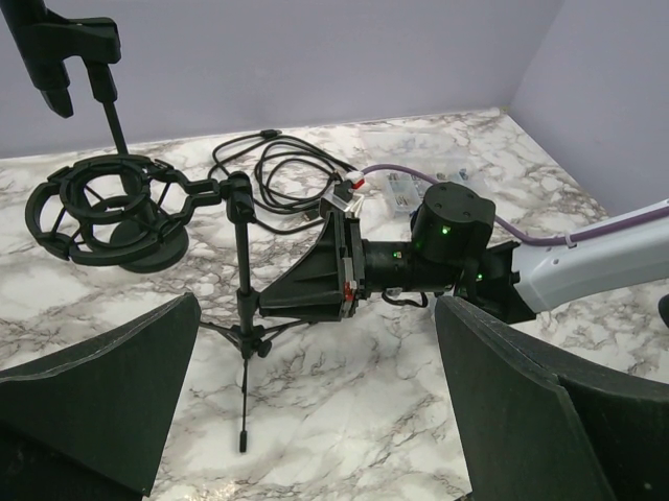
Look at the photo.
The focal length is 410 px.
Taking x as the pixel column, increasing rightward, which object would argmin over x return: the microphone @ (47, 73) or the small black tripod @ (249, 338)?
the microphone

If a scanner read the photo column by column starting from the left, which would it reach first: the small black tripod @ (249, 338) or the microphone @ (47, 73)?
the microphone

